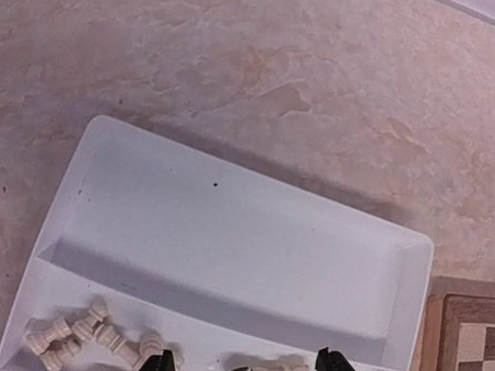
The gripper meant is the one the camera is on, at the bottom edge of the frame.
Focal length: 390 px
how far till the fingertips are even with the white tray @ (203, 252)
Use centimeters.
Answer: 15.6 cm ahead.
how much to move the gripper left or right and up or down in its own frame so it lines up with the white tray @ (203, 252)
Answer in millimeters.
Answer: You'd move 26 mm to the left and 77 mm down.
